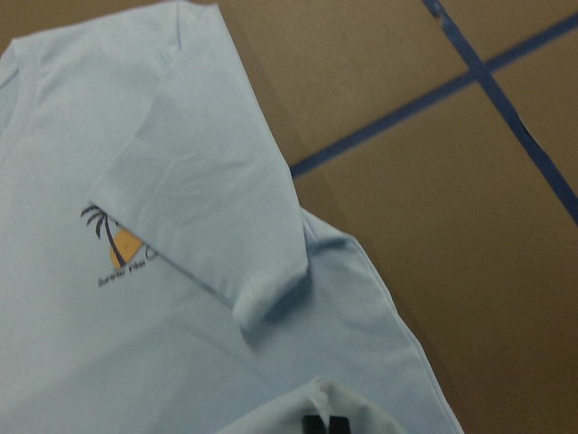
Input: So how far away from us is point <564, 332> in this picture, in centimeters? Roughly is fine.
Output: 25 centimeters
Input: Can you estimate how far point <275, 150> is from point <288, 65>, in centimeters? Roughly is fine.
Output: 7 centimeters
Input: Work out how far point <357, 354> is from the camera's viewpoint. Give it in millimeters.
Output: 267 millimeters
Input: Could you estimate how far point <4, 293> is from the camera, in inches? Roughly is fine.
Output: 13 inches
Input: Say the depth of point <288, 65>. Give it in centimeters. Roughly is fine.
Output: 32 centimeters
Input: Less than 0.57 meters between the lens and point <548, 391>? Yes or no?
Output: yes
